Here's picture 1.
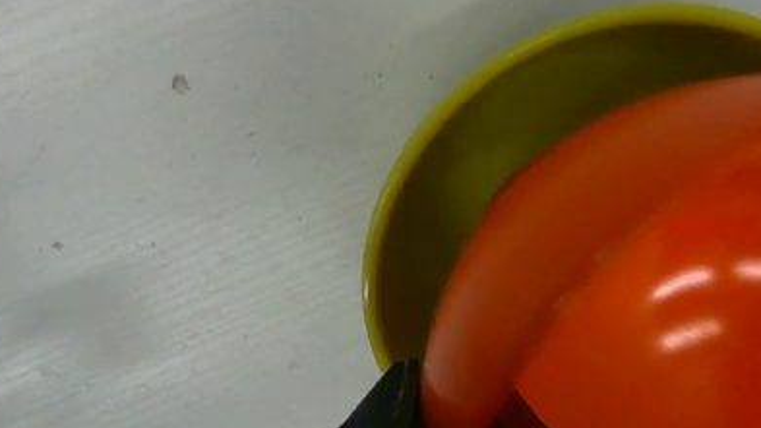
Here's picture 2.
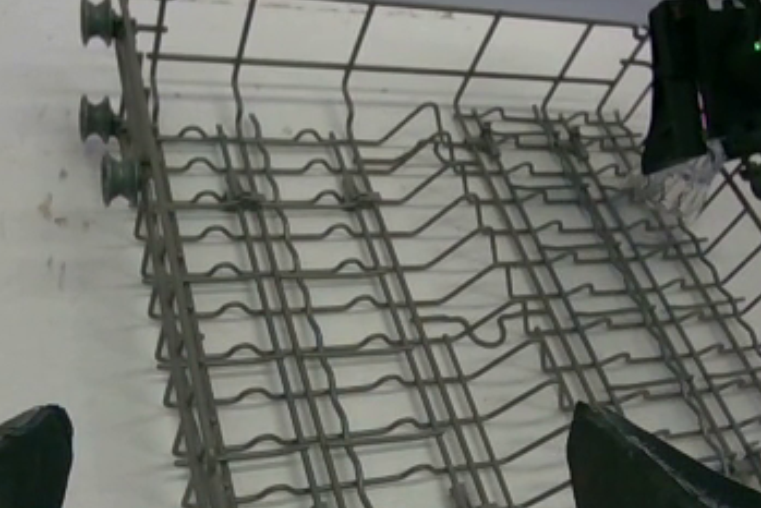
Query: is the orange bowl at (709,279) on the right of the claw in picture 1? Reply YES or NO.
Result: YES
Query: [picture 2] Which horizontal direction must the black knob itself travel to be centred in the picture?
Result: right
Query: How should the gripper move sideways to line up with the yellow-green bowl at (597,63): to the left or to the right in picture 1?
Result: right
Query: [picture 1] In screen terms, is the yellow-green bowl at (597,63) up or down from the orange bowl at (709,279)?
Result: up
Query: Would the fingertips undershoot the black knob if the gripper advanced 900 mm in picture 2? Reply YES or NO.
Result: NO
